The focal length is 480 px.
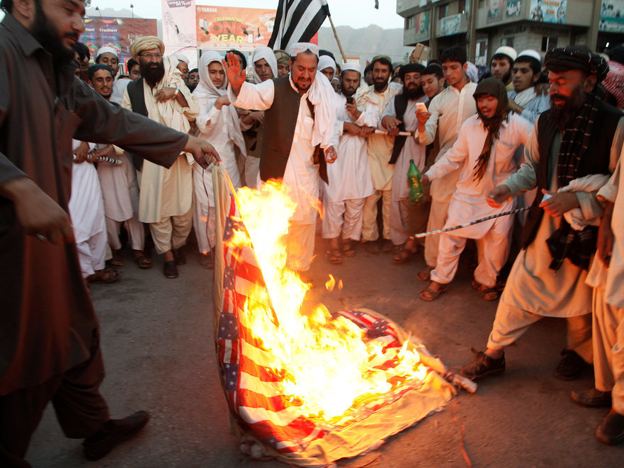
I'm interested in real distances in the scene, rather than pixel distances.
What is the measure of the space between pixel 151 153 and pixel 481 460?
247 centimetres

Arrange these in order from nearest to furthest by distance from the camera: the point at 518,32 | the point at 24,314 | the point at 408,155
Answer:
the point at 24,314 → the point at 408,155 → the point at 518,32

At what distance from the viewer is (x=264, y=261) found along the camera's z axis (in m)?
3.81

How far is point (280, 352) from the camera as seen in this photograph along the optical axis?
2.94 metres

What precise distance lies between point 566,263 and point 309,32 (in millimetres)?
4466

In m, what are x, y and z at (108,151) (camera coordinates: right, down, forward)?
(-2.26, -0.91, 5.51)

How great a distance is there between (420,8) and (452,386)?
4053 cm

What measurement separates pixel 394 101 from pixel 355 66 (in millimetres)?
951

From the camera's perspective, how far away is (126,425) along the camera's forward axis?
278cm

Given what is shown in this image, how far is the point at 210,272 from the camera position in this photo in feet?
18.4

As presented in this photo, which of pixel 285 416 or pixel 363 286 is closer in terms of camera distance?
pixel 285 416

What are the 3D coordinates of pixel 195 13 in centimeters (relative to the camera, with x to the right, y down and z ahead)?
(-759, -1440, 3215)

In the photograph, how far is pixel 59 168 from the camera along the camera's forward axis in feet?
7.10

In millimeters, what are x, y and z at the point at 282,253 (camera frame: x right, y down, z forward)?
(-242, 169, 4107)

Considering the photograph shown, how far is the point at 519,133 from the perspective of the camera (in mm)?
4374

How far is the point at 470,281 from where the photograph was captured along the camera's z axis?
5210 millimetres

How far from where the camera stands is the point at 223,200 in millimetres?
2823

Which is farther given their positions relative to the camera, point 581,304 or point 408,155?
point 408,155

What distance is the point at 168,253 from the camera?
563 cm

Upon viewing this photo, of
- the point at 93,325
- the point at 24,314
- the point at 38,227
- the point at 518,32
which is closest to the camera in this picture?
the point at 38,227

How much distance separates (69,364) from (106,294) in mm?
2890

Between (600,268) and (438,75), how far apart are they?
12.3ft

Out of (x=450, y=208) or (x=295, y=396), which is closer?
(x=295, y=396)
